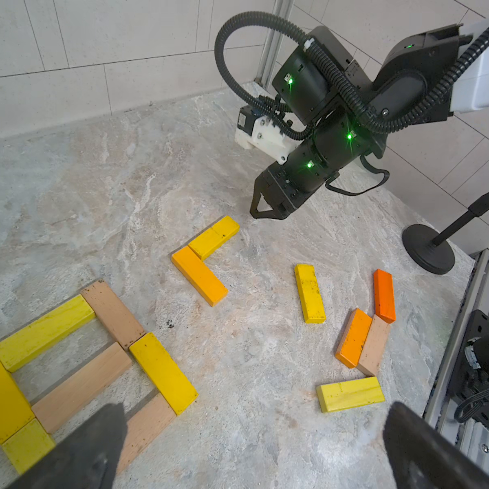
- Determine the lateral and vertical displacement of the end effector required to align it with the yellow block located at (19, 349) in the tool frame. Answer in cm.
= 24.0 left and 11.7 down
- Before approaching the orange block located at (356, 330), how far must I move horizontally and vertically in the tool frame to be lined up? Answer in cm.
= 15.2 right and 18.9 down
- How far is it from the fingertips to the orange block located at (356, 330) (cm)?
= 35.0
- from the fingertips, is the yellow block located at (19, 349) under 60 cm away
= yep
